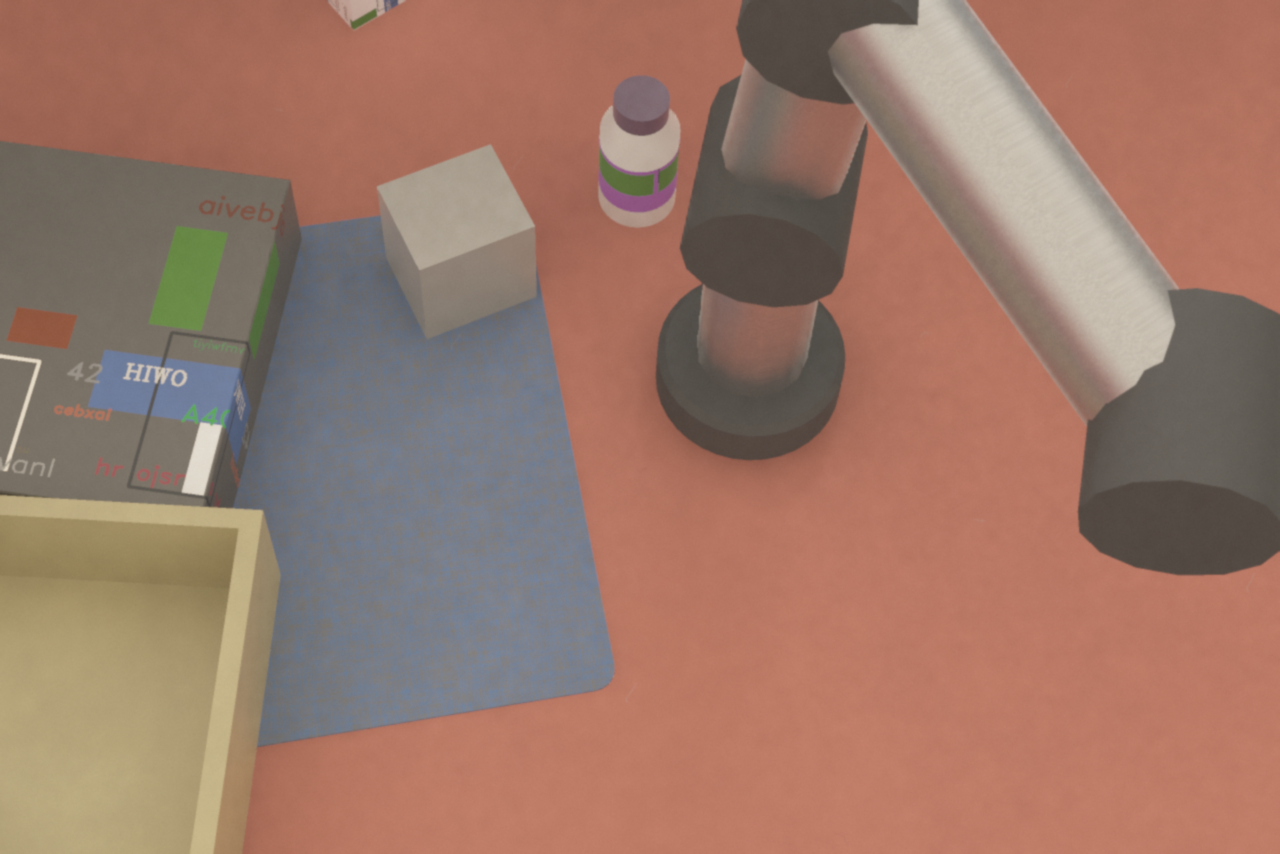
For pixel (242,428) and pixel (944,221), which is farther from the camera?
pixel (242,428)

Let me know the depth of the block at pixel (458,240). Answer in centimeters. Roughly is fine. Leave out the unit.
115

distance from camera to the bottle at pixel (638,153) in centimeters? Roughly is fine. Leave out the unit.
118

How far off is pixel (393,765) from whoever took this picture in centimeters? Roughly is fine. Leave out the unit.
108

Quick check: how far is the block at pixel (458,240) from the bottle at pixel (638,153) in centimeters? Roughly is fine. Leave out the unit.
11

Compute the norm of the vector from pixel (944,221) to pixel (1201,743). Answer in centimeters. Roughly is fine. Leave out the unit.
38

Along the viewing direction, how far away is pixel (1201,743) in centimeters? Roughly is fine. Leave out the unit.
110

